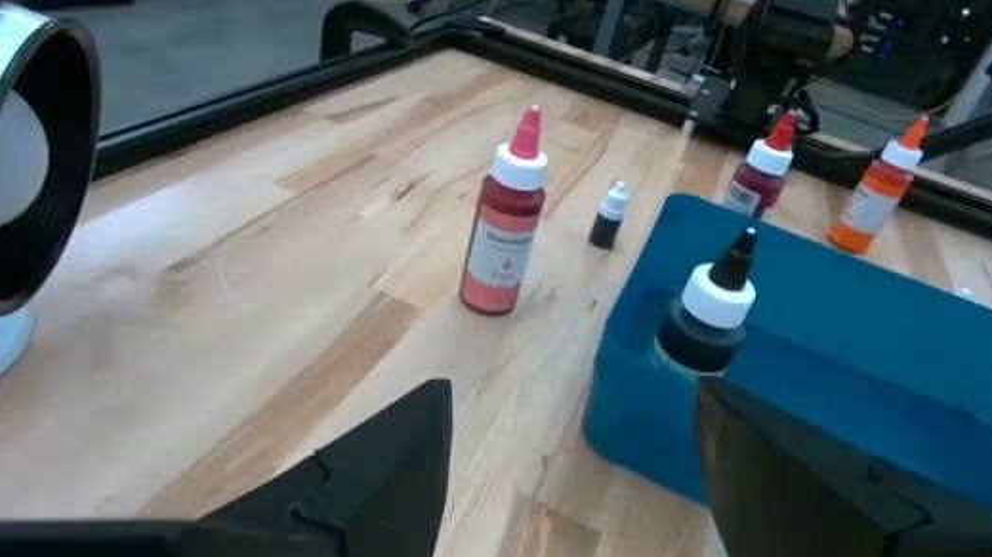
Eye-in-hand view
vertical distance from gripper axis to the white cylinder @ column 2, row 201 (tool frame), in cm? 1.6 cm up.
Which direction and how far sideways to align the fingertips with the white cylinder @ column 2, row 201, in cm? 19.1 cm left.
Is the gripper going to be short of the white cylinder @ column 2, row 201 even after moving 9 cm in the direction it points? Yes.
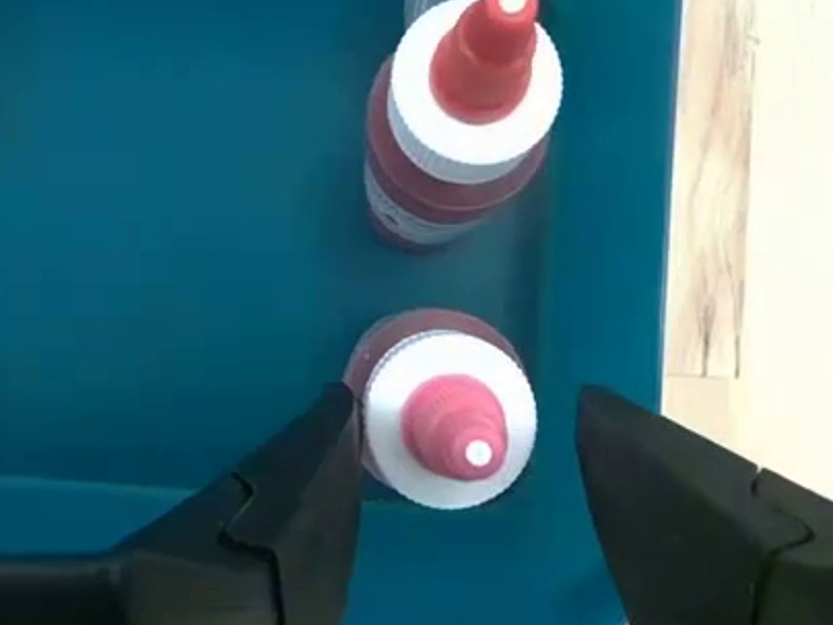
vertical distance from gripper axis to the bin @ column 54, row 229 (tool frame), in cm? 0.5 cm up.
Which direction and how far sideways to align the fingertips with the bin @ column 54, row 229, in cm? 11.5 cm left.
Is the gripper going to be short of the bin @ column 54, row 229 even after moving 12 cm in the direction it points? No.
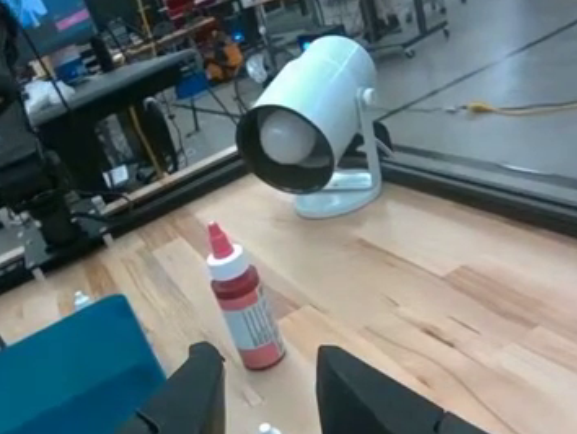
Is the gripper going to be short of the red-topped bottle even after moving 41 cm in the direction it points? No.
